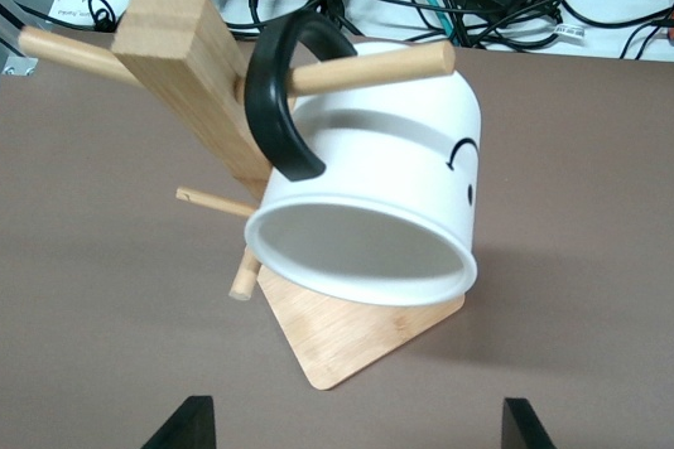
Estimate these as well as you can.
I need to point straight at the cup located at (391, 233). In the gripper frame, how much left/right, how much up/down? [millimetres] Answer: You'd move 12 mm right and 60 mm up.
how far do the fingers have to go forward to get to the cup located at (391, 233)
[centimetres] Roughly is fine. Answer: About 6 cm along the axis.
